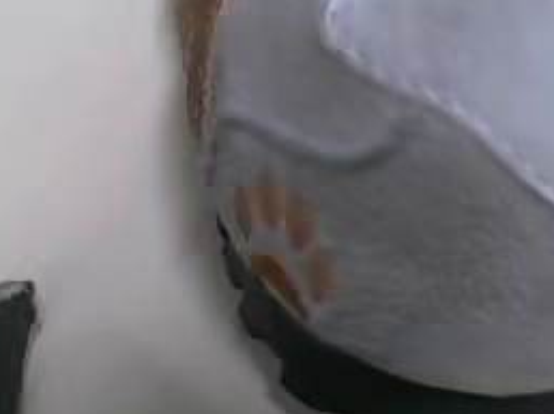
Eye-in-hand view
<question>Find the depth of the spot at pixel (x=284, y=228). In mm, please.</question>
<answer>77 mm</answer>
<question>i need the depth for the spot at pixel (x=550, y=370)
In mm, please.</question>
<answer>80 mm</answer>
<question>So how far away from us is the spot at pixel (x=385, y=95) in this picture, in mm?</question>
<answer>71 mm</answer>
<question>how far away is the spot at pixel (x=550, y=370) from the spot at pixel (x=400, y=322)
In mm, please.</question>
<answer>16 mm</answer>
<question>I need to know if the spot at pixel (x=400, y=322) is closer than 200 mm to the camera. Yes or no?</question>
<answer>yes</answer>
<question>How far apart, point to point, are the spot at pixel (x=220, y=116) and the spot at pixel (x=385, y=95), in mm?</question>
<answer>17 mm</answer>
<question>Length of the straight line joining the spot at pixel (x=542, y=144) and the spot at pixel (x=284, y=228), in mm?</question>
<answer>23 mm</answer>
